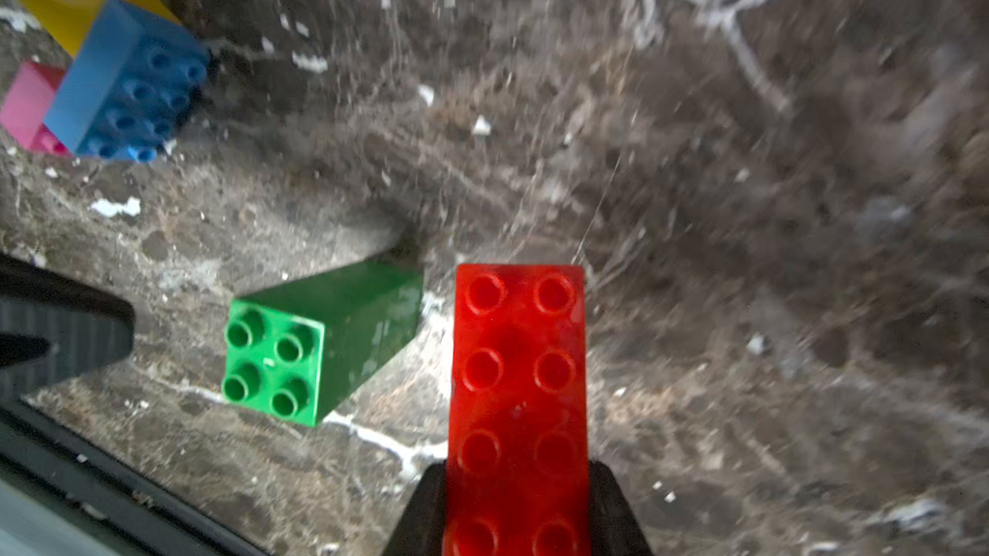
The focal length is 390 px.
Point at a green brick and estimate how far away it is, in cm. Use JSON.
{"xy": [315, 332], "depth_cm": 11.5}
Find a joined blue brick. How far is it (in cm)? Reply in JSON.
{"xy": [133, 77], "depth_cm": 16.6}
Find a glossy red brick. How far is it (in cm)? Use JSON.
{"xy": [519, 486], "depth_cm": 8.3}
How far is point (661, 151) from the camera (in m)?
0.16
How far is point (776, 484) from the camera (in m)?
0.18
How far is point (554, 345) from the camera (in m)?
0.09
